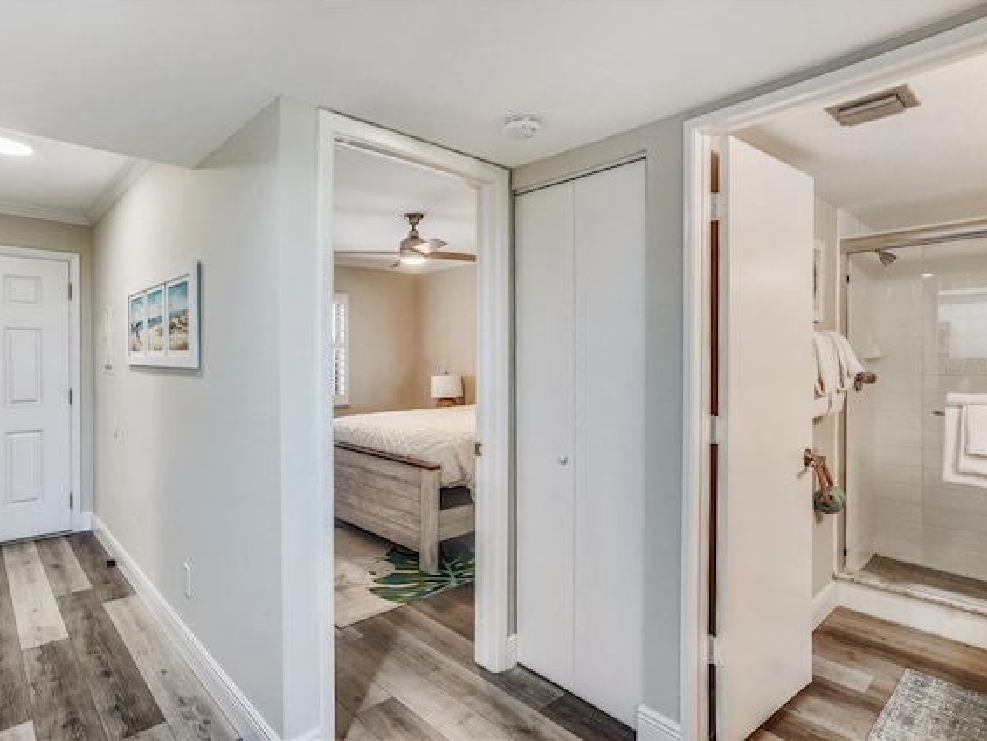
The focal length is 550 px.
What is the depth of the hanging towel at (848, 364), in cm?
267.6
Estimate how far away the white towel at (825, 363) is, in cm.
250.0
